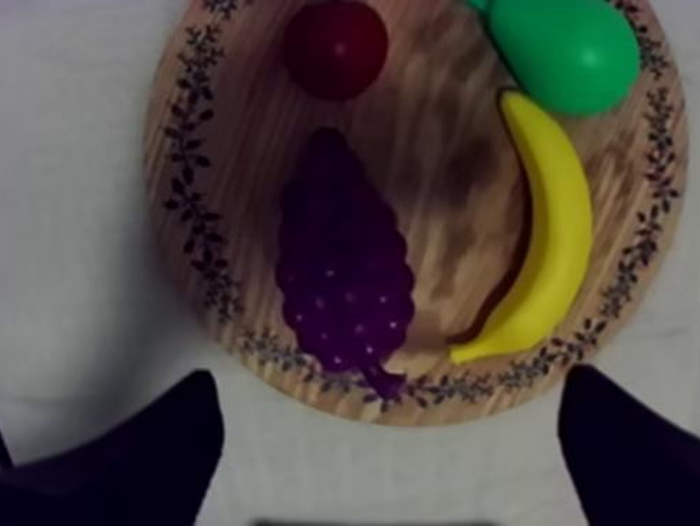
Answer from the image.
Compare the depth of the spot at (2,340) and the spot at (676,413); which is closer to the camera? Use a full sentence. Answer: From the camera's viewpoint, the closer of the spot at (2,340) and the spot at (676,413) is the spot at (2,340).
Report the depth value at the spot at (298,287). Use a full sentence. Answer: The spot at (298,287) appears at a camera distance of 9.3 inches.
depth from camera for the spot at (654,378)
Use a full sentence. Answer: From the look of it, the spot at (654,378) is 12.6 inches from the camera.
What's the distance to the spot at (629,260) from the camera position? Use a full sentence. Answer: From the viewpoint of this photo, the spot at (629,260) is 11.2 inches away.
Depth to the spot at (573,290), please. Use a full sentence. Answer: The spot at (573,290) lies at roughly 10.2 inches from the camera.
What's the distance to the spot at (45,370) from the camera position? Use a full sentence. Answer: The distance from the camera to the spot at (45,370) is 10.9 inches.
